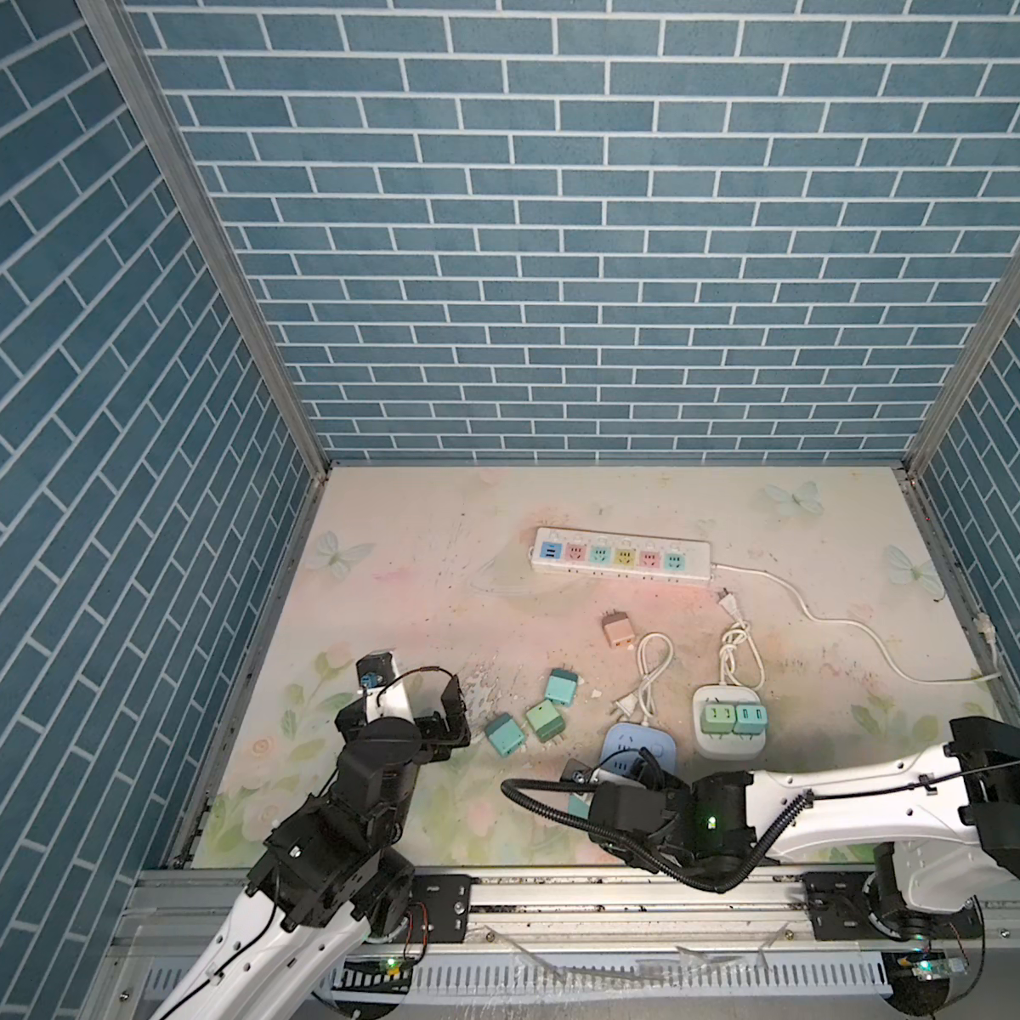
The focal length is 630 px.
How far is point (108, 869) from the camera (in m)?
0.723
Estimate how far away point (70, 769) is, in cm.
66.7
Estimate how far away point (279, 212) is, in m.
0.897
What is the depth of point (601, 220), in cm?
90.1
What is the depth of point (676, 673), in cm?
95.3
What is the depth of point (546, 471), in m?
1.232
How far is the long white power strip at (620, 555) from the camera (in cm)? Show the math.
Edges: (528, 548), (711, 562)
Physical size ≈ 31.0 cm
Apparent size = √((711 - 528)² + (562 - 548)²) = 184 px
Distance = focal length · physical size / apparent size = 630 · 31.0 / 184 = 106.1 cm
